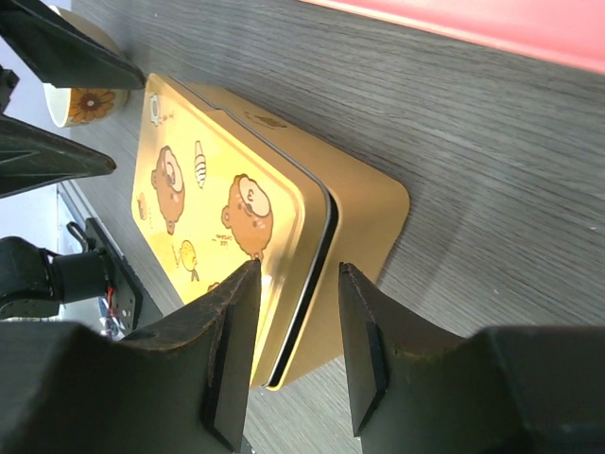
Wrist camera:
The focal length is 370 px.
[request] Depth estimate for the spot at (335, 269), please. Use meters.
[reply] 0.157 m
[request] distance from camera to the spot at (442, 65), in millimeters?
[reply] 158 mm
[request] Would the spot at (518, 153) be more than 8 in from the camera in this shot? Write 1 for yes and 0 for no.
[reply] 0
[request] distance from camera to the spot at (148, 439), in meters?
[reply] 0.054 m
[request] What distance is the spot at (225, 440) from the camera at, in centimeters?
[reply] 8.8 cm
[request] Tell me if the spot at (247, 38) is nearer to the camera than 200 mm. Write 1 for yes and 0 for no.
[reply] 0
